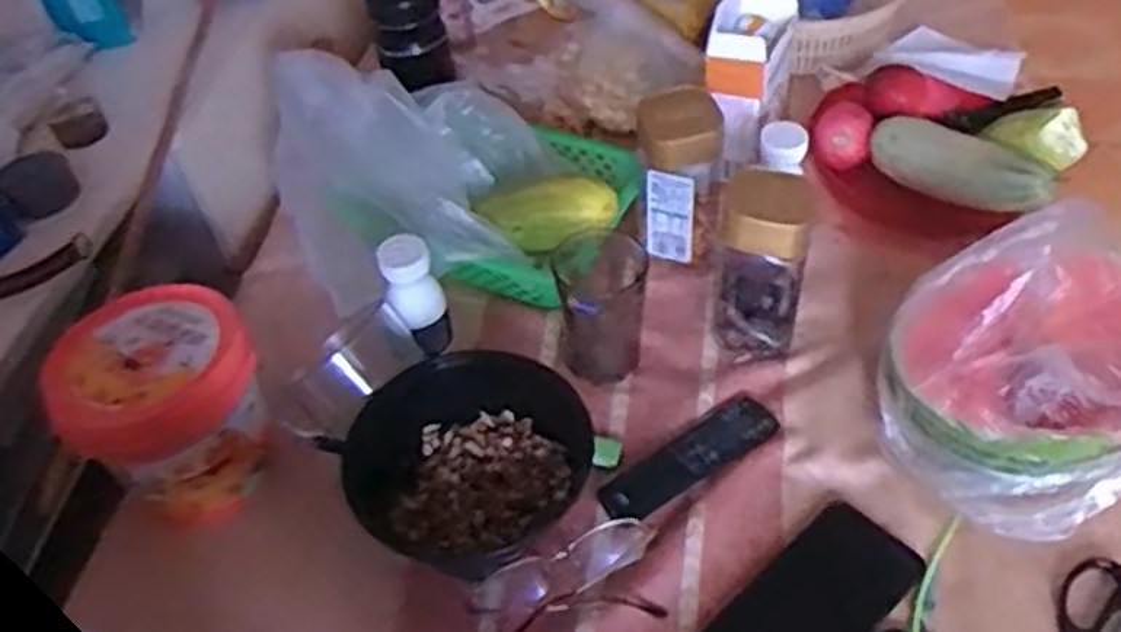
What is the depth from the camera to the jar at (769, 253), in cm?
74.7
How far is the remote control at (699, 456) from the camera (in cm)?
70.6
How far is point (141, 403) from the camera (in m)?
0.642
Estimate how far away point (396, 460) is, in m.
0.652
